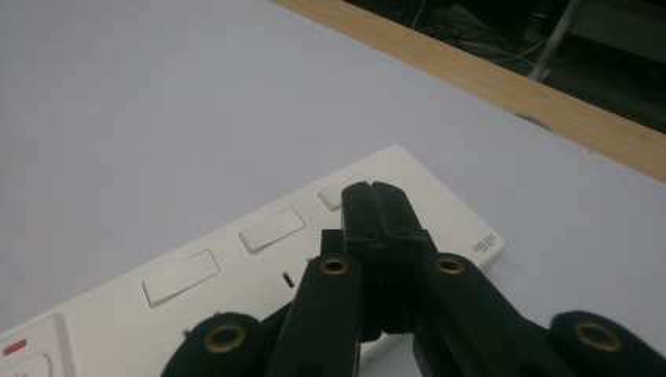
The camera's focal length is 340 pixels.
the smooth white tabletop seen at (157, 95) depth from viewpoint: 11 inches
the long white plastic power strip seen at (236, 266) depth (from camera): 6 inches
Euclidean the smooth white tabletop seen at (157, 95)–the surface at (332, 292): 10 inches
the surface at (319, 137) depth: 10 inches
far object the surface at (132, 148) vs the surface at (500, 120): the surface at (500, 120)
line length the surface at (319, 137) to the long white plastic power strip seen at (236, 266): 5 inches
